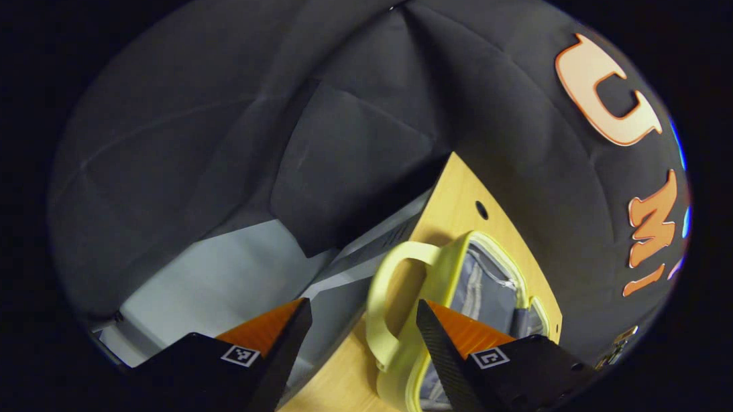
Question: Which is nearest the camera out of point [522, 304] and point [402, 178]? Tell me briefly.
Answer: point [522, 304]

Question: Can you tell how far point [421, 110] is from the camera? Tell me briefly.
Answer: About 49.7cm.

Question: I'd like the distance from the camera to point [450, 240]. Tell me briefly.
Answer: 33.7cm or so.

